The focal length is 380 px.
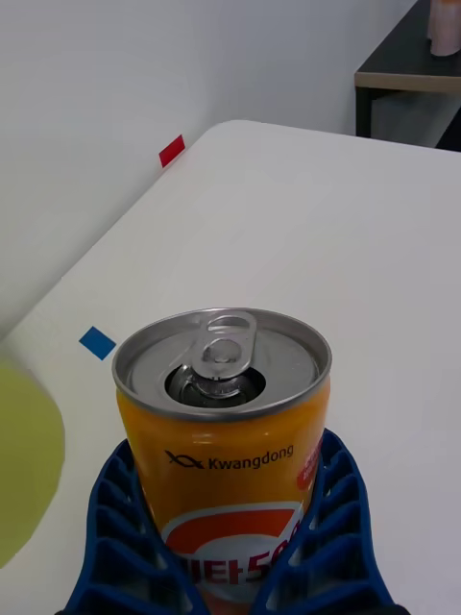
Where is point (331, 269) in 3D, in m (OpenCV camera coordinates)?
(0.088, -0.033, 0.323)

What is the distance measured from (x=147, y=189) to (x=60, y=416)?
0.288m

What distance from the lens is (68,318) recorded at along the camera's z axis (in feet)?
1.218

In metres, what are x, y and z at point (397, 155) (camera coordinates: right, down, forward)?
(0.171, -0.156, 0.381)

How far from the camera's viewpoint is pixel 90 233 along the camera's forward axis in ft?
1.403

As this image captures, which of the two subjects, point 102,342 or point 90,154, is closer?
point 102,342

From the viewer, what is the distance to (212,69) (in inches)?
18.90

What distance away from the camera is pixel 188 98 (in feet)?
1.530

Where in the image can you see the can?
[226, 432]

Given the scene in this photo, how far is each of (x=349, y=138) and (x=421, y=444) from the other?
330mm

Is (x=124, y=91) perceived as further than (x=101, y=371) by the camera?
Yes

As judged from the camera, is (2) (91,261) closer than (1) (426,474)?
No

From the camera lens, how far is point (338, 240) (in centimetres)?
33.9

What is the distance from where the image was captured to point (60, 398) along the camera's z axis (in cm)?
32.1

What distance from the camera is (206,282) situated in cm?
35.1

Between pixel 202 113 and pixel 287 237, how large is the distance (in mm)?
250

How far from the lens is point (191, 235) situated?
39.3 centimetres

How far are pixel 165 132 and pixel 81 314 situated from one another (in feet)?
0.813
